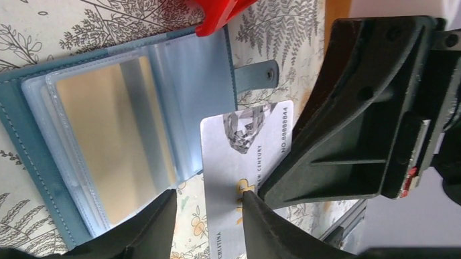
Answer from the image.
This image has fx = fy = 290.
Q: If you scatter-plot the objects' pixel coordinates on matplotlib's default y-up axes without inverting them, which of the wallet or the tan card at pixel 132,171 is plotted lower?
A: The wallet
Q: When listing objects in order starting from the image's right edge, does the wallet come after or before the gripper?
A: After
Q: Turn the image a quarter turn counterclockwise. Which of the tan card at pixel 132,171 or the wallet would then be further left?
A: The wallet
